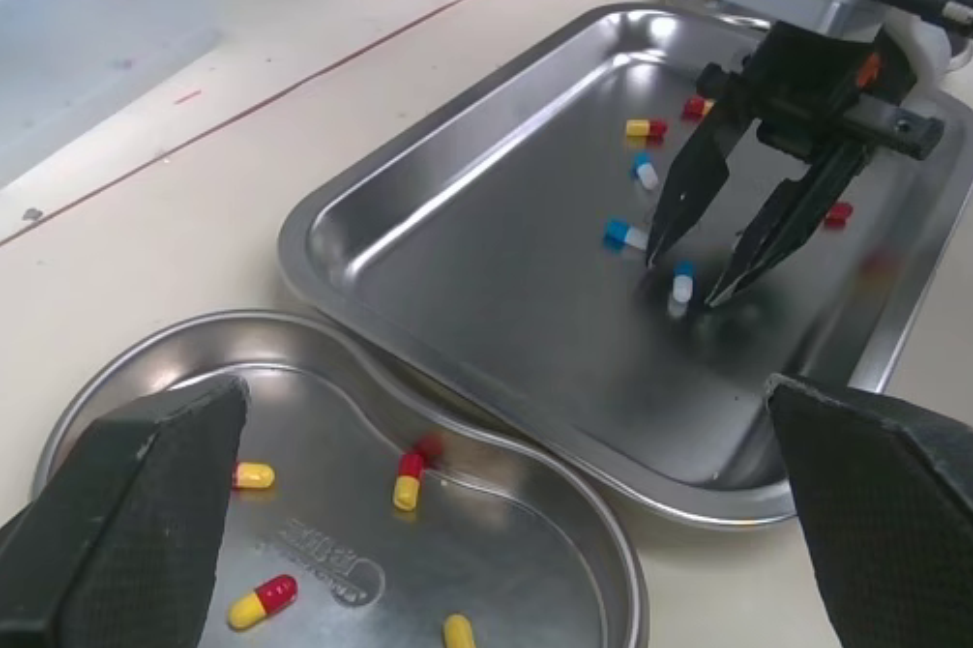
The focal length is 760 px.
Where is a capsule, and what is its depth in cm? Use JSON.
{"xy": [267, 600], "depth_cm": 20.4}
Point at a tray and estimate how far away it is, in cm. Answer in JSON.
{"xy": [451, 248], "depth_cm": 31.3}
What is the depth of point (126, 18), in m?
0.36
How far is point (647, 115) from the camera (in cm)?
39.0
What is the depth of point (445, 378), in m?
0.24
